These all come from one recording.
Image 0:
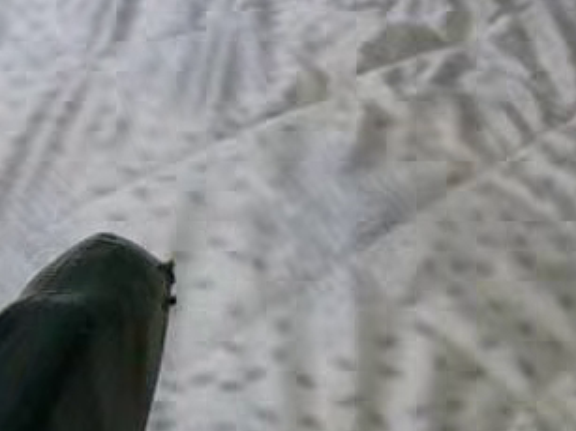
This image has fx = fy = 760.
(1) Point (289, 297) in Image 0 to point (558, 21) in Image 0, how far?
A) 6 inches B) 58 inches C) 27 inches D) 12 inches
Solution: D
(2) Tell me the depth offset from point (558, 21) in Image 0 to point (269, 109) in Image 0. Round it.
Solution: -4 inches
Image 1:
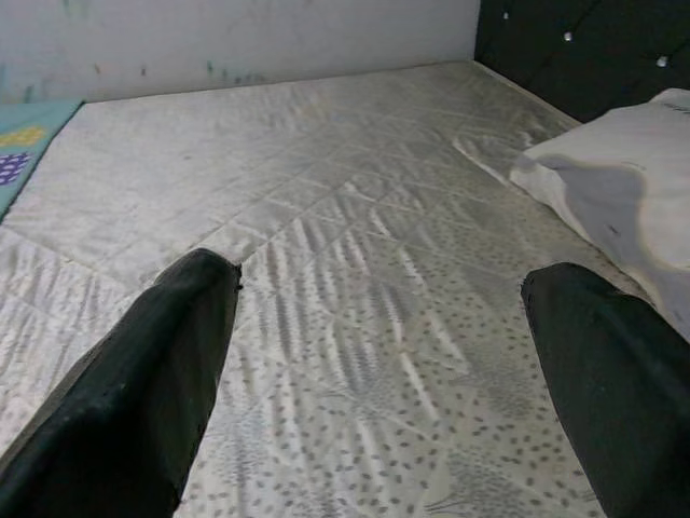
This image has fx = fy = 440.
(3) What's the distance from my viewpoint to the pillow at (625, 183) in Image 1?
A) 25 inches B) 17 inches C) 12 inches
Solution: A
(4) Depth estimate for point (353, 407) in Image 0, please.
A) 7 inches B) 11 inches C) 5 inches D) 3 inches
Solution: B
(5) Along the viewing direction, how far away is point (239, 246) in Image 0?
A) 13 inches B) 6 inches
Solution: A
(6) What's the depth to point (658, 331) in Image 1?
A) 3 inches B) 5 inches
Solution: A
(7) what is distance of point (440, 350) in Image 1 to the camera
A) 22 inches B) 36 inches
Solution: A
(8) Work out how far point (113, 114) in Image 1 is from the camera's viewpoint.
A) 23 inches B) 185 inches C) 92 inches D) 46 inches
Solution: D
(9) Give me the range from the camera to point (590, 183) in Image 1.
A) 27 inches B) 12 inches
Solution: A
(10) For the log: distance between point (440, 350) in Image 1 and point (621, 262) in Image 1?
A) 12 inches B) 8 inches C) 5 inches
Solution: A
